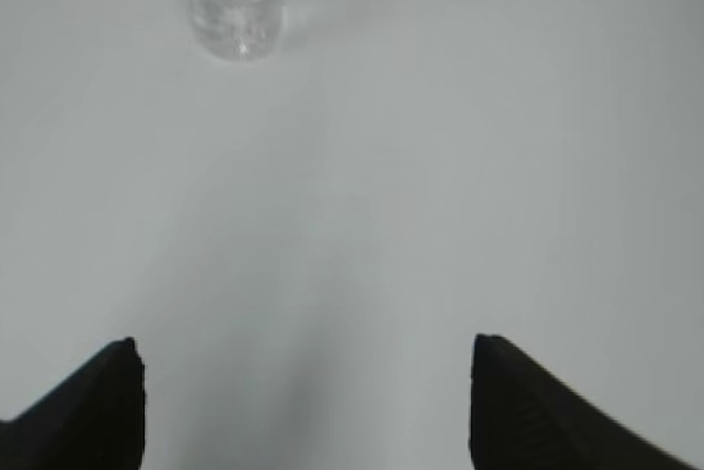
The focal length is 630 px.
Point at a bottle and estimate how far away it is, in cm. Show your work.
Location: (236, 9)
Edge pixels: (191, 12), (282, 12)
Apparent size = 282 - 191 = 91 px
True size ~ 5.9 cm
Distance from the camera = focal length * true size / apparent size = 630 * 5.9 / 91 = 40.8 cm
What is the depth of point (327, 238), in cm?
39.0
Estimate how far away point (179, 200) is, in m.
0.399
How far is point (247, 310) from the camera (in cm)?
36.6
